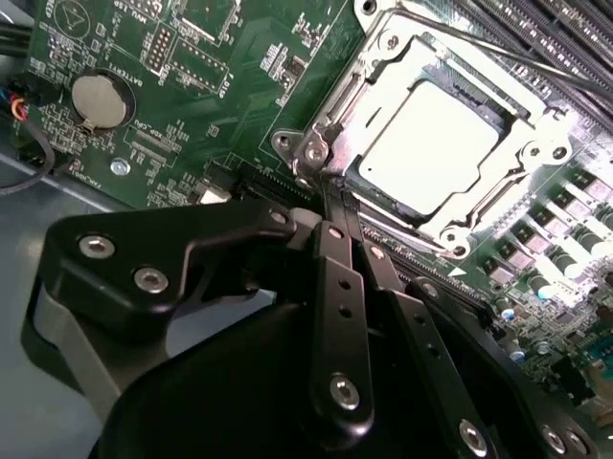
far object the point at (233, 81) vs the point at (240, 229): the point at (233, 81)
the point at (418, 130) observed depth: 13.9 centimeters
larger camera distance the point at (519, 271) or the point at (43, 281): the point at (519, 271)
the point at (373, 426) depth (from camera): 6.9 centimeters
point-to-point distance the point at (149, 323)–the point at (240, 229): 3.8 centimeters
